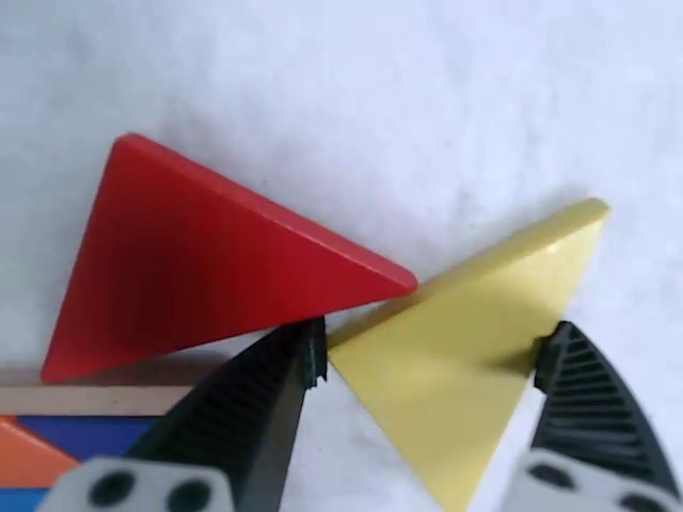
### Can you see a red triangle? (yes/no)
Yes.

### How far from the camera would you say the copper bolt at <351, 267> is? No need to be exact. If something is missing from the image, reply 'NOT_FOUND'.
NOT_FOUND

### From this vantage point, how far off is pixel <476, 364>? No need to be exact.
12 cm.

